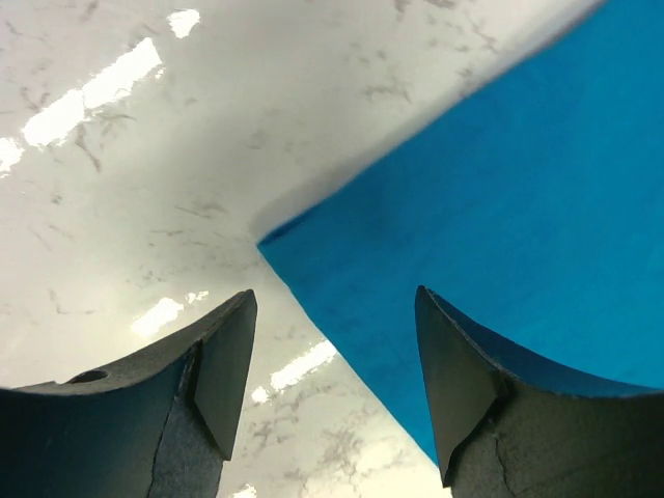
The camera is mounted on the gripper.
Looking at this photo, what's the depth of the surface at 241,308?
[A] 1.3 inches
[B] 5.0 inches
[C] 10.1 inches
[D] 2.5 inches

B

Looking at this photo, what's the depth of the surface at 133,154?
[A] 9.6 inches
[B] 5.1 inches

B

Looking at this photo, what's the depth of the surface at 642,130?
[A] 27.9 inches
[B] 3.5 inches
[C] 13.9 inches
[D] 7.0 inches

D

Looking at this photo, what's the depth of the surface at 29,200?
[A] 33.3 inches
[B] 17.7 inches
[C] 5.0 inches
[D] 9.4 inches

C

